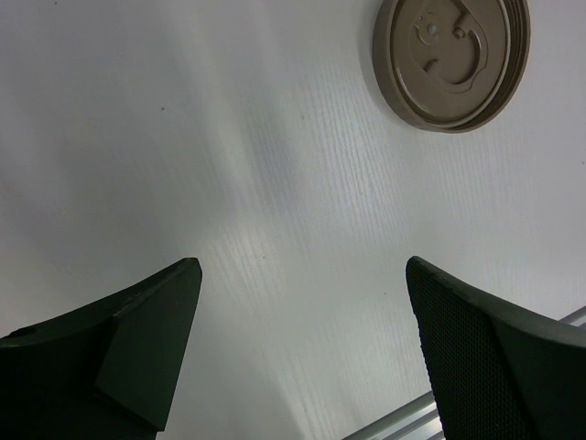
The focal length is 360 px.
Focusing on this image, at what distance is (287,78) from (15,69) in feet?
0.471

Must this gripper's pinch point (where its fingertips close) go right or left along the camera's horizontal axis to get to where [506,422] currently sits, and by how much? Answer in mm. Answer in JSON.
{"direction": "right", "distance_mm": 44}

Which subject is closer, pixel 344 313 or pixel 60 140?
pixel 60 140

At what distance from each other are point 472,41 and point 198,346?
28.7cm

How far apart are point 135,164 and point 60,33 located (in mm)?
73

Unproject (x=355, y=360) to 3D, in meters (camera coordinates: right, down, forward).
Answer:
(0.047, 0.114, 0.290)

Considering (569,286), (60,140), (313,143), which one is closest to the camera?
(60,140)

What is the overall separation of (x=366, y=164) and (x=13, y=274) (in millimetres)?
227

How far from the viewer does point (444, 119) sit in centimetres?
25.6

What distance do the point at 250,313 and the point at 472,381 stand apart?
180mm

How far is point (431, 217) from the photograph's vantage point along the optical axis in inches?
11.07

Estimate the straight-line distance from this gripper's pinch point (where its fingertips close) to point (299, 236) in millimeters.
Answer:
100

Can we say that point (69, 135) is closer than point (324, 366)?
Yes

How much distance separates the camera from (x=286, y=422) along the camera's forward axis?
0.282m

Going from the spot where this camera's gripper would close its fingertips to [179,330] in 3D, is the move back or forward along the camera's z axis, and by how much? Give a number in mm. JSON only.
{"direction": "back", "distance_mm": 23}

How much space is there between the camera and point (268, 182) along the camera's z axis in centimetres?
23.3

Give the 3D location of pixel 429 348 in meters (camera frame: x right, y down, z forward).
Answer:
(0.045, 0.044, 0.122)

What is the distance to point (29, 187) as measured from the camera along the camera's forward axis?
0.631 ft

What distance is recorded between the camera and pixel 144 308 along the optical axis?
0.326 ft

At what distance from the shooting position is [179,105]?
206mm

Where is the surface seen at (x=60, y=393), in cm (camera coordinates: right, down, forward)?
(-4.5, 3.3, 6.7)

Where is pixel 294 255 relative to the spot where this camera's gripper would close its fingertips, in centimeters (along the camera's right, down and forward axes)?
(-0.3, 0.5, 10.2)

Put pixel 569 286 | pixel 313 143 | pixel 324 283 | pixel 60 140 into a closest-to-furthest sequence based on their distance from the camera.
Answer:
1. pixel 60 140
2. pixel 313 143
3. pixel 324 283
4. pixel 569 286

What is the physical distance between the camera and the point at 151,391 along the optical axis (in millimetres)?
104

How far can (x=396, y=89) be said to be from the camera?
0.234 meters

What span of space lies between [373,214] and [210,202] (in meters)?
0.117
